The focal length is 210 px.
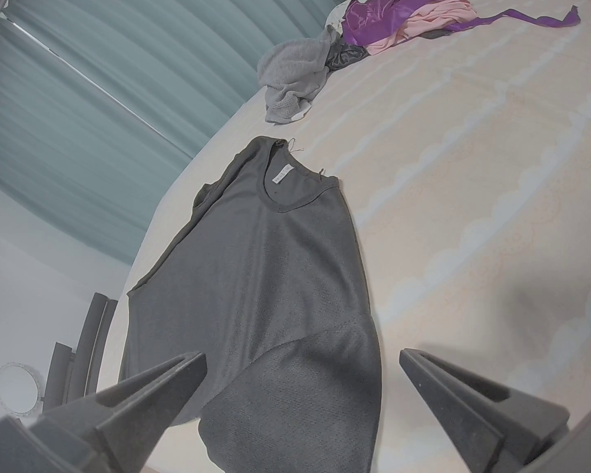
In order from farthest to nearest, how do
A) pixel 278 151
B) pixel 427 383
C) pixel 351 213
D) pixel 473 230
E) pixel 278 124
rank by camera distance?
pixel 278 124
pixel 278 151
pixel 351 213
pixel 473 230
pixel 427 383

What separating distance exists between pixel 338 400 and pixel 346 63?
55.7 centimetres

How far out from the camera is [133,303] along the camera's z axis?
52.3 cm

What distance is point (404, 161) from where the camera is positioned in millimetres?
168

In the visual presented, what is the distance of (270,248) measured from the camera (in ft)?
0.720

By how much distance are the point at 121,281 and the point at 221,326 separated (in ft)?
8.793

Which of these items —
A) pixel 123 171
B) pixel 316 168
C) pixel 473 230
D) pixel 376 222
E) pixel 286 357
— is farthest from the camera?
pixel 123 171

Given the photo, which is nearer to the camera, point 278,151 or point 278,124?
point 278,151

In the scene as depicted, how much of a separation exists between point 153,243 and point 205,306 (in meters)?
0.687

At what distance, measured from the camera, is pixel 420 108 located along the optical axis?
0.606ft

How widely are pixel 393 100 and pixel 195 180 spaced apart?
2.323 feet

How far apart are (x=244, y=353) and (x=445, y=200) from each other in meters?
0.196

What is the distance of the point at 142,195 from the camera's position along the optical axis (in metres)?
1.665

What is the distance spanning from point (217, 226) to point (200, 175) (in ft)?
1.584

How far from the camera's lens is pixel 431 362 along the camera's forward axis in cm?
6.9

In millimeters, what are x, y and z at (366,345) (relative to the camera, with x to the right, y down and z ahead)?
(41, 63, 111)

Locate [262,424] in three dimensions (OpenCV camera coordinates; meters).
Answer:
(-0.024, 0.130, 0.115)

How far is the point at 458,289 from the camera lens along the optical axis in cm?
9.7

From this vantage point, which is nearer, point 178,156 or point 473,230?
point 473,230

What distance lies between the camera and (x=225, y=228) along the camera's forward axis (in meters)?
0.317

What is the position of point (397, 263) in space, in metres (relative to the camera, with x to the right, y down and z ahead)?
(0.067, 0.017, 0.131)

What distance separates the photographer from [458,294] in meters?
0.096

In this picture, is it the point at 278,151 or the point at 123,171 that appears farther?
the point at 123,171
